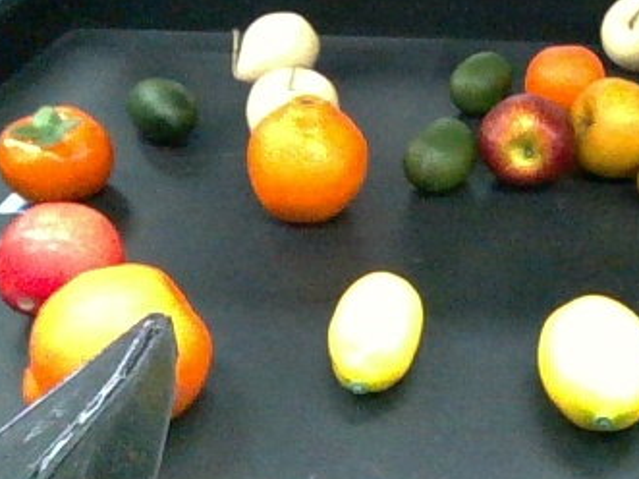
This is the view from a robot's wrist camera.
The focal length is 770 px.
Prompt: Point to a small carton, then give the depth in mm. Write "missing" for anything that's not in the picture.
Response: missing

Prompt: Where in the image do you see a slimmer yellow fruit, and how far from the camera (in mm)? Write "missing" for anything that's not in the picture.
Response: (375, 329), 485 millimeters

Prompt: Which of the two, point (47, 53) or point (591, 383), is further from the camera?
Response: Point (47, 53).

